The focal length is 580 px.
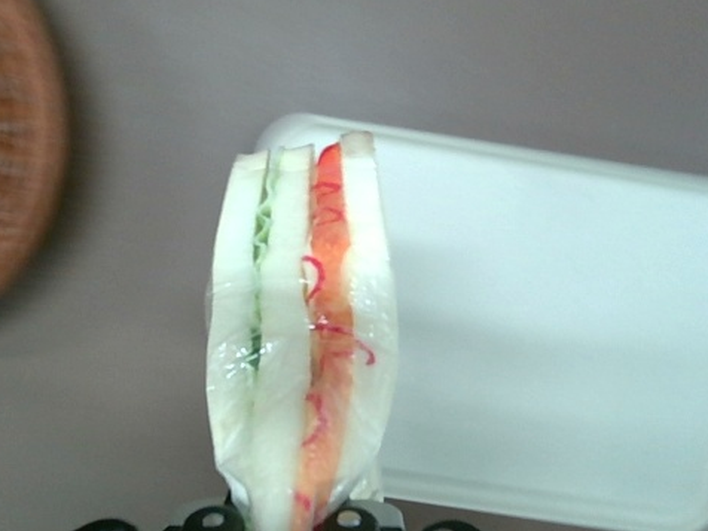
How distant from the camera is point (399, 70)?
0.396m

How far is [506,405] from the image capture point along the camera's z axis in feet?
1.402

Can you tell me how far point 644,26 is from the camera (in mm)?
395

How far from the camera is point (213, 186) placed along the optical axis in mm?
404

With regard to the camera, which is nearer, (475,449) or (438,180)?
(438,180)

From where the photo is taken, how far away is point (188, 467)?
43.2 cm

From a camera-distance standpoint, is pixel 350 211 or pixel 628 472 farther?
pixel 628 472

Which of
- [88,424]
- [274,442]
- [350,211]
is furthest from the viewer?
[88,424]

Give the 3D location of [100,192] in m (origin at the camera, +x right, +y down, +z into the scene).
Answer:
(-0.178, -0.051, 0.403)

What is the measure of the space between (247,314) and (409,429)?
305mm

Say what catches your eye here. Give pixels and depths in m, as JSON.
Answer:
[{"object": "white sandwich", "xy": [301, 371], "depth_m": 0.144}]

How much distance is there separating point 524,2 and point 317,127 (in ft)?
0.525

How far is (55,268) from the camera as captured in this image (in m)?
0.409

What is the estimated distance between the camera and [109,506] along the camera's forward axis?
43.5 centimetres

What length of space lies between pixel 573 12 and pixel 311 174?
0.296 m

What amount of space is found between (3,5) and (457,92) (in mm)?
280

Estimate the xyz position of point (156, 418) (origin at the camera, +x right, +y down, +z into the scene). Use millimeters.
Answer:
(-149, 116, 427)

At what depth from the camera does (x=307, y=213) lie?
0.172 metres
